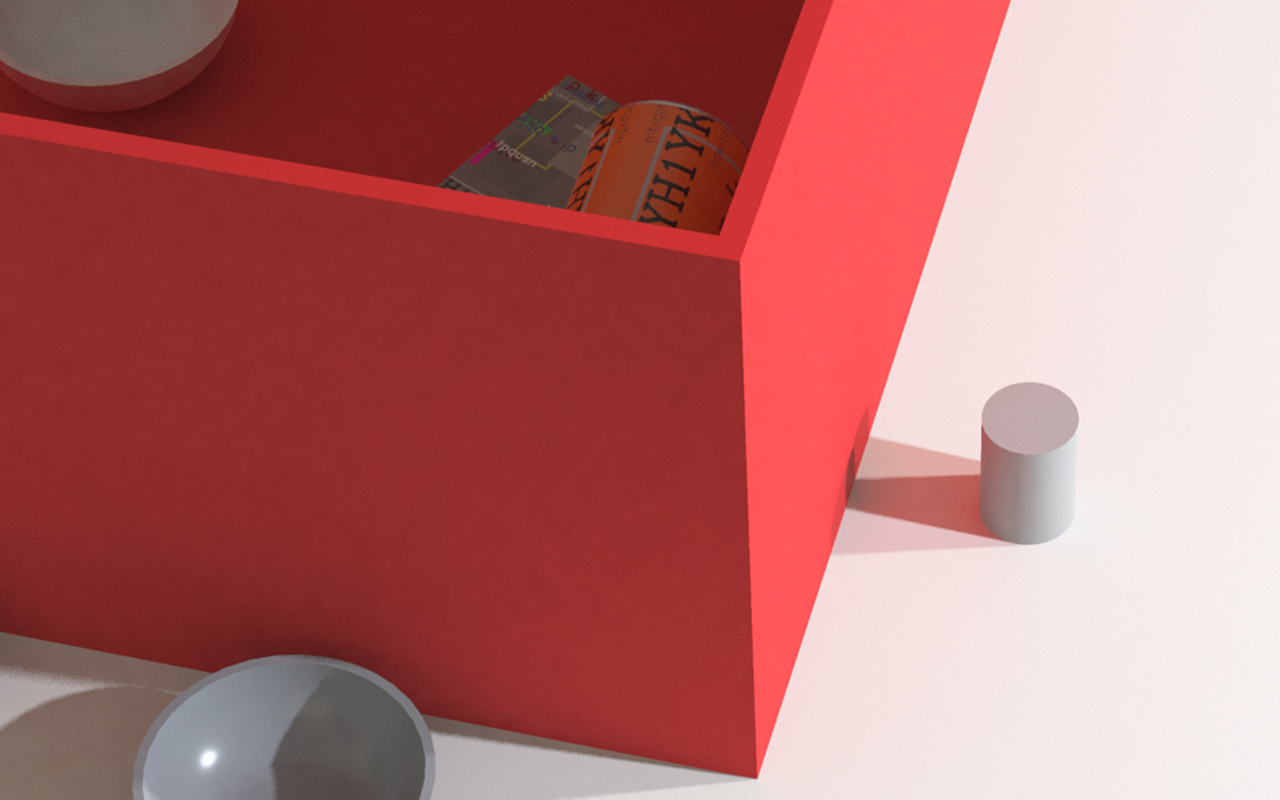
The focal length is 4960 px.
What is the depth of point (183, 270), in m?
1.354
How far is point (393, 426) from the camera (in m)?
1.379
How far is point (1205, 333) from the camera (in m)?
1.566
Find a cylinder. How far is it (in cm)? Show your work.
Location: (1028, 463)
Edge pixels: (1027, 544), (1030, 382)
Span in pixels = √((1030 - 1027)² + (544 - 382)²) = 162 px
True span ≈ 5.0 cm
Depth = focal length × true span / span in pixels = 4960 × 5.0 / 162 = 153.1 cm
